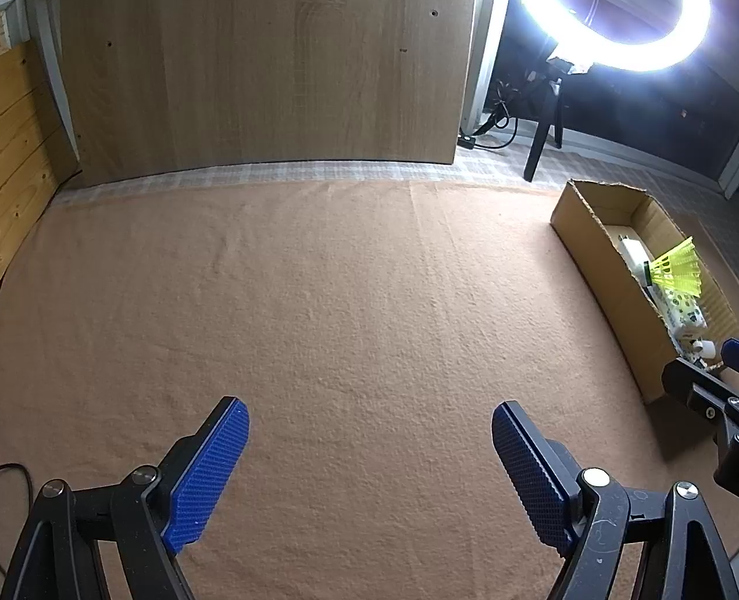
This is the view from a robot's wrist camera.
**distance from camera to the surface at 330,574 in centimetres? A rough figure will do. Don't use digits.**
seventeen centimetres

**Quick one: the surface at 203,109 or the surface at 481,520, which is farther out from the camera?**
the surface at 203,109

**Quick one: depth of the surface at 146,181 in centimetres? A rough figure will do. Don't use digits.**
forty-one centimetres

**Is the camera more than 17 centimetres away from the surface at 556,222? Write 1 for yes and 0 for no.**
1

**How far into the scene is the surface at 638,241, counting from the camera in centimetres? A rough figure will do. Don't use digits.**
thirty-five centimetres

